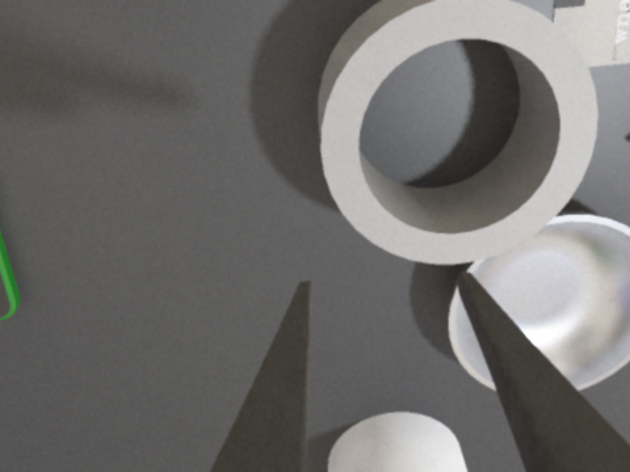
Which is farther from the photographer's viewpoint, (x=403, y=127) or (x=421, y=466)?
(x=421, y=466)

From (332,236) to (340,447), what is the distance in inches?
5.17

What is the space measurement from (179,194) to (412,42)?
0.132m

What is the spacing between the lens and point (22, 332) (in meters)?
0.322

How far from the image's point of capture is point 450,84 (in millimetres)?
268

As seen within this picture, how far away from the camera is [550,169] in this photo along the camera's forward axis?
0.235m

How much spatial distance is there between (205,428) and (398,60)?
237 millimetres

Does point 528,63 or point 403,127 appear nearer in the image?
point 528,63

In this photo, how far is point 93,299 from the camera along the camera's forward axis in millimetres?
314

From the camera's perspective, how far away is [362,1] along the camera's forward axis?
0.828 feet

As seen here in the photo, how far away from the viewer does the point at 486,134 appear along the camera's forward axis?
0.279m

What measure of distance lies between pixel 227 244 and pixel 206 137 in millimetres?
54

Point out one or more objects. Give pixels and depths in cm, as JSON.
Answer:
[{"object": "bowl", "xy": [570, 296], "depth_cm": 31.4}]

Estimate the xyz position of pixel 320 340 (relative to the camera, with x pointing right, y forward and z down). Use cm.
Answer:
(0.3, 32.8, 5.5)

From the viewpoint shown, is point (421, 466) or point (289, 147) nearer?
point (289, 147)

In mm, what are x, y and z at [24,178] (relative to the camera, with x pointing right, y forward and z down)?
(-130, 285, -26)

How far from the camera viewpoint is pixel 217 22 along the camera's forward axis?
255 mm

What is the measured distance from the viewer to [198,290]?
1.026 ft
